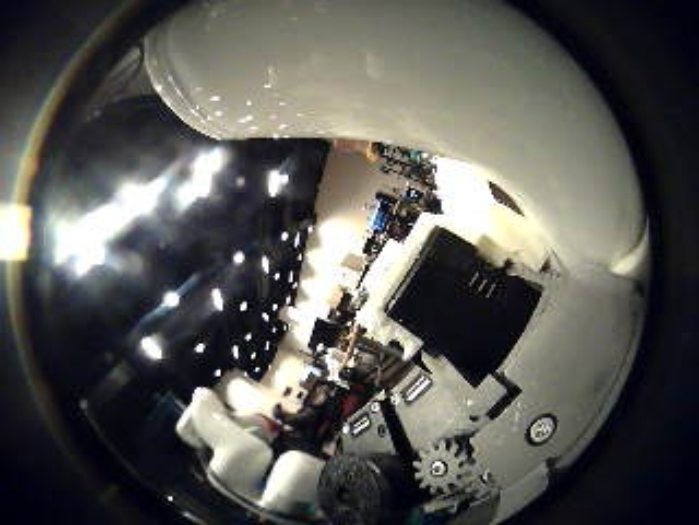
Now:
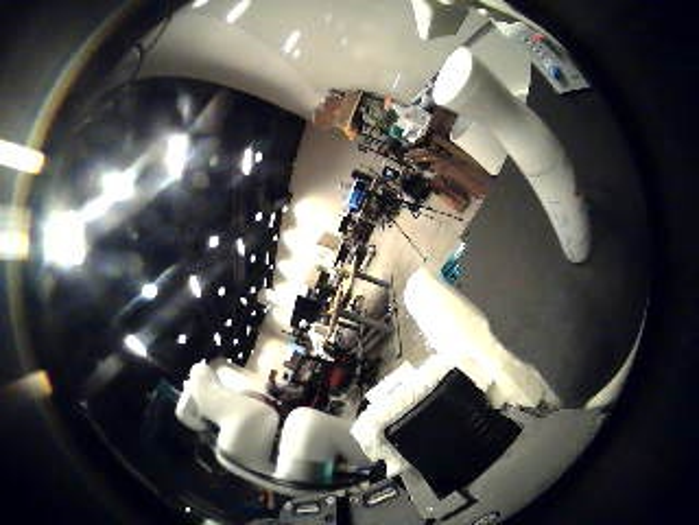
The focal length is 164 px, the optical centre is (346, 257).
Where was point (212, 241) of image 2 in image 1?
[238, 256]
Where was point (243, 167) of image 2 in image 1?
[269, 186]
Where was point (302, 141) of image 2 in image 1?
[327, 163]
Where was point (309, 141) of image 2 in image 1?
[333, 163]
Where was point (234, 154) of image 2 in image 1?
[261, 173]
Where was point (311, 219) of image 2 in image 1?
[336, 240]
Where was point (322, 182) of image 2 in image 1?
[347, 204]
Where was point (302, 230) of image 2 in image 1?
[327, 251]
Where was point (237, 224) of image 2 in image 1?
[262, 241]
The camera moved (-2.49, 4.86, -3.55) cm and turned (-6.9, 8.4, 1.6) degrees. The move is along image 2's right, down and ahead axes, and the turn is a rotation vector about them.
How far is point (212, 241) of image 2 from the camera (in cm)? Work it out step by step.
Match in image 1: (238, 256)
Lens distortion: too large to triangulate
Estimated depth ≈ 313.6 cm
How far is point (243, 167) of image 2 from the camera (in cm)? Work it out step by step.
Match in image 1: (269, 186)
Lens distortion: too large to triangulate
Estimated depth ≈ 308.8 cm
